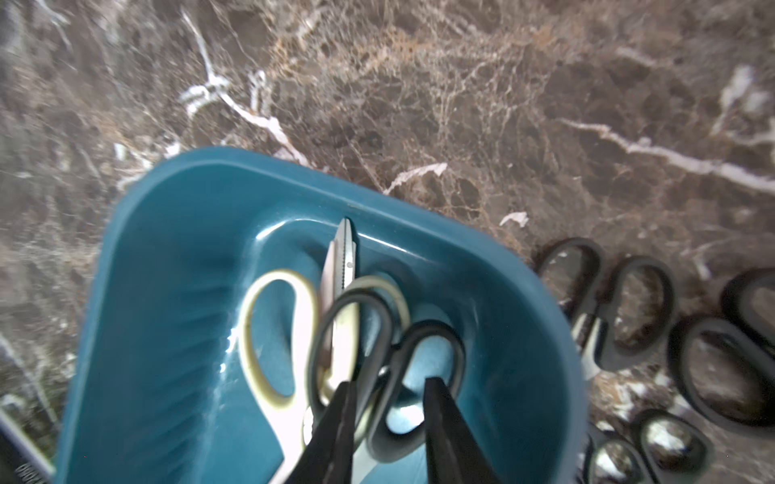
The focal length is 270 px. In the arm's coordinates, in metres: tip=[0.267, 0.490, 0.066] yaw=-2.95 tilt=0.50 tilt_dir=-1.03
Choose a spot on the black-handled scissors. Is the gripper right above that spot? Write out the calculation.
Black-handled scissors: pixel (388, 351)
Going straight down, the gripper lands at: (396, 366)
Error right in the picture ≈ -0.003 m
Error up in the picture ≈ 0.006 m
Picture right, in the arm's axes = (cos(yaw), sin(yaw)) = (cos(-2.95), sin(-2.95)) = (-0.982, -0.190)
Picture up, in the arm's axes = (-sin(yaw), cos(yaw)) = (0.190, -0.982)
Move = error right * picture right + error up * picture up = -0.003 * (-0.982, -0.190) + 0.006 * (0.190, -0.982) = (0.004, -0.005) m
Target = tip + move = (0.267, 0.490) + (0.004, -0.005) = (0.271, 0.485) m
Length of the move = sqrt(0.004^2 + (-0.005)^2) = 0.006 m
Lined up (within 0.02 m)? 0.006 < 0.02, so yes
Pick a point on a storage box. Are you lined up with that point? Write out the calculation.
Storage box: pixel (167, 293)
Going straight down, the gripper lands at: (396, 366)
Error right in the picture ≈ -0.099 m
Error up in the picture ≈ 0.028 m
Picture right, in the arm's axes = (cos(yaw), sin(yaw)) = (cos(-2.95), sin(-2.95)) = (-0.982, -0.190)
Picture up, in the arm's axes = (-sin(yaw), cos(yaw)) = (0.190, -0.982)
Move = error right * picture right + error up * picture up = -0.099 * (-0.982, -0.190) + 0.028 * (0.190, -0.982) = (0.103, -0.009) m
Target = tip + move = (0.267, 0.490) + (0.103, -0.009) = (0.370, 0.481) m
Length of the move = sqrt(0.103^2 + (-0.009)^2) = 0.103 m
Lined up (within 0.02 m)? 0.103 >= 0.02, so no
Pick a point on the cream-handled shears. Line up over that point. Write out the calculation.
Cream-handled shears: pixel (304, 326)
Going straight down, the gripper lands at: (396, 366)
Error right in the picture ≈ -0.046 m
Error up in the picture ≈ 0.012 m
Picture right, in the arm's axes = (cos(yaw), sin(yaw)) = (cos(-2.95), sin(-2.95)) = (-0.982, -0.190)
Picture up, in the arm's axes = (-sin(yaw), cos(yaw)) = (0.190, -0.982)
Move = error right * picture right + error up * picture up = -0.046 * (-0.982, -0.190) + 0.012 * (0.190, -0.982) = (0.047, -0.003) m
Target = tip + move = (0.267, 0.490) + (0.047, -0.003) = (0.314, 0.487) m
Length of the move = sqrt(0.047^2 + (-0.003)^2) = 0.047 m
Lined up before the move (within 0.02 m)? 0.047 >= 0.02, so no
